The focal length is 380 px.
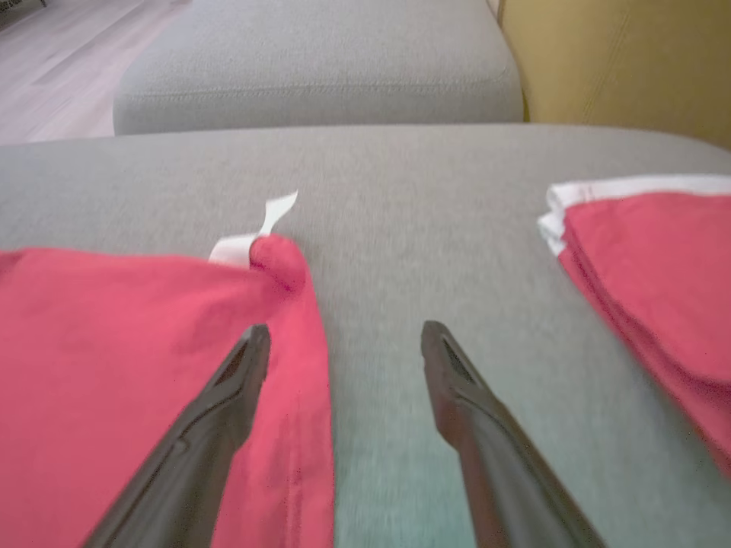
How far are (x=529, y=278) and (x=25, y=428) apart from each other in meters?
0.239

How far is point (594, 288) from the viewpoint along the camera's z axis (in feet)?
0.614

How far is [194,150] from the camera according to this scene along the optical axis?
294 mm

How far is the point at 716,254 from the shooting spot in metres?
0.162

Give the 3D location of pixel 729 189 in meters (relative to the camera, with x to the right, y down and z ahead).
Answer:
(0.190, -0.044, 0.203)

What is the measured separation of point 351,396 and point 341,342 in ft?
0.087

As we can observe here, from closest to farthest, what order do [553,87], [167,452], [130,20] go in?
1. [167,452]
2. [553,87]
3. [130,20]

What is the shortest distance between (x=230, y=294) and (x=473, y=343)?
11.1cm

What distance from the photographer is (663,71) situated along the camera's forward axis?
14.64 inches

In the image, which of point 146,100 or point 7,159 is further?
point 146,100

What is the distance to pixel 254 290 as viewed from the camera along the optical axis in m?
0.168

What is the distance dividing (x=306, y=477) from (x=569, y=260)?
165mm

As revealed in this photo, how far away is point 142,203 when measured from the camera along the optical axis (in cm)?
23.8

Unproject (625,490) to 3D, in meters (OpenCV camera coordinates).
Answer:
(0.095, 0.079, 0.133)

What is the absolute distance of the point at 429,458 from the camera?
0.138 m

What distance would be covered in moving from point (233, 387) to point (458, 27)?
0.601 m

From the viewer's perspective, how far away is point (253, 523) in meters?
0.119

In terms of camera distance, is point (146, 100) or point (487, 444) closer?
point (487, 444)

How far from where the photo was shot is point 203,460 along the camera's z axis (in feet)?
0.201

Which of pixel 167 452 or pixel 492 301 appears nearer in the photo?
pixel 167 452

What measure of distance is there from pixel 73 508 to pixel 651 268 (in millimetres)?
252

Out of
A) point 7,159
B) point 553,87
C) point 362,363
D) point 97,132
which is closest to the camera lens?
point 362,363

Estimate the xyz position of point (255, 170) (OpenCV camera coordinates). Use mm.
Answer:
(-78, -73, 266)
